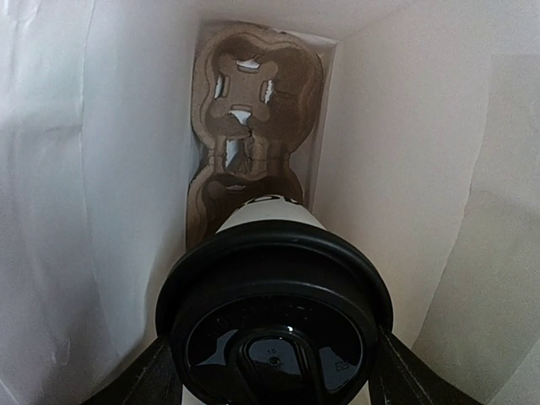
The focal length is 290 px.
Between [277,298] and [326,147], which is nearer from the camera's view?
[277,298]

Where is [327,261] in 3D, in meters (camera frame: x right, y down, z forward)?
(0.017, 0.018, 0.084)

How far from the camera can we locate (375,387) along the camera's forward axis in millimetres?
78

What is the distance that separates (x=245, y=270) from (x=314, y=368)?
3.7 centimetres

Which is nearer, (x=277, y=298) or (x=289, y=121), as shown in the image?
(x=277, y=298)

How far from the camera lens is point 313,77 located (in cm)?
21.7

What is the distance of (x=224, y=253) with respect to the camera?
0.277ft

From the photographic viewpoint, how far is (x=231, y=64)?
206mm

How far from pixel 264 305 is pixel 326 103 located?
0.190 m

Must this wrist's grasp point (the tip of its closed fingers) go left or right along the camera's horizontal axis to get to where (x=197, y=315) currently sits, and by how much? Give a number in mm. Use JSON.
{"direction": "left", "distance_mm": 22}

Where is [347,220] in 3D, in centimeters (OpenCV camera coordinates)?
(5.7, 1.5, 20.9)

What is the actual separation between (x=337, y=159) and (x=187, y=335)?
0.586 feet

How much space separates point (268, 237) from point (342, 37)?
0.618 ft

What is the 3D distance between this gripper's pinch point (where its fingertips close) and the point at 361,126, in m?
0.156

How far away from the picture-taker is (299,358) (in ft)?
0.254

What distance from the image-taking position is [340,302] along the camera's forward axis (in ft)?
0.241

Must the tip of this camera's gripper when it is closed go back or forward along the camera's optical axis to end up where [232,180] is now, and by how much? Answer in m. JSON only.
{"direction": "forward", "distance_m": 0.140}

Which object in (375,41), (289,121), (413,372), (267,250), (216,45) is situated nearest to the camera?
(413,372)

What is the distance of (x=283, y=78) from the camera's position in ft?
0.711

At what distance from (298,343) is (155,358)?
0.042 metres

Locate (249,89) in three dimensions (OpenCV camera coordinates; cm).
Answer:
(-1.7, -8.8, 21.6)

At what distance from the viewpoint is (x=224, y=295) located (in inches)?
2.86

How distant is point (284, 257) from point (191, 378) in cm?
5.1

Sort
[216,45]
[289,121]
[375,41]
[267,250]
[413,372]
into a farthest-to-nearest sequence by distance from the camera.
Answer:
[289,121]
[216,45]
[375,41]
[267,250]
[413,372]

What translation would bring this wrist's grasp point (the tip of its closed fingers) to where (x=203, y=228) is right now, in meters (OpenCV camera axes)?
(-0.058, -0.029, 0.142)

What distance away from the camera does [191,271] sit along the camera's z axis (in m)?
0.086
